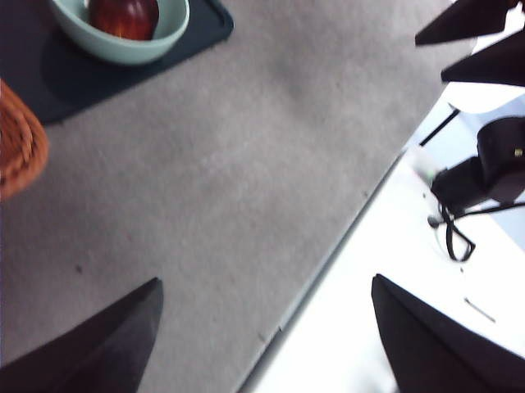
Q1. Say the depth of the bowl at (143, 51). Use centimeters.
A1. 32.0 cm

Q2. Lining up with the bowl at (143, 51) — what's the left/right and up/down move for the gripper in centimeters?
A2. left 10.8 cm; up 7.6 cm

